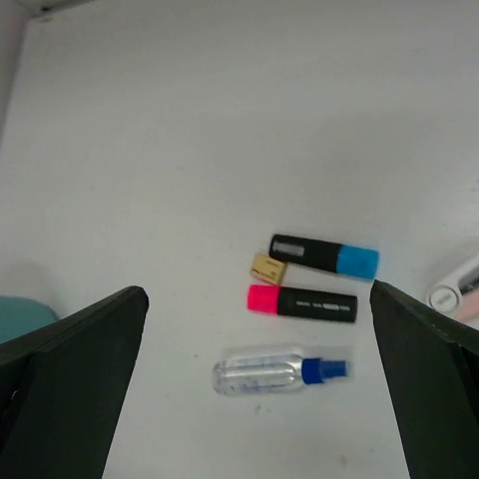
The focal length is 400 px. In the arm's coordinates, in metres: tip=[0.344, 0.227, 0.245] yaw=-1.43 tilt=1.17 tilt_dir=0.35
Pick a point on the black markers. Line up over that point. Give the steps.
Black markers: pixel (301, 302)
Going straight down, the gripper lands at: (380, 318)
Error right in the image ≈ -0.065 m
Error up in the image ≈ 0.016 m
Image right, in the arm's axes = (cos(yaw), sin(yaw)) = (cos(-1.43), sin(-1.43)) = (0.140, -0.990)
Image up, in the arm's axes = (-sin(yaw), cos(yaw)) = (0.990, 0.140)
Move = error right · image right + error up · image up = -0.065 · (0.140, -0.990) + 0.016 · (0.990, 0.140) = (0.007, 0.067) m
Target = tip + move = (0.344, 0.227) + (0.007, 0.067) = (0.351, 0.294) m
Distance to move = √(0.007² + 0.067²) = 0.067 m
Lined up already (within 0.02 m)? 0.067 ≥ 0.02, so no
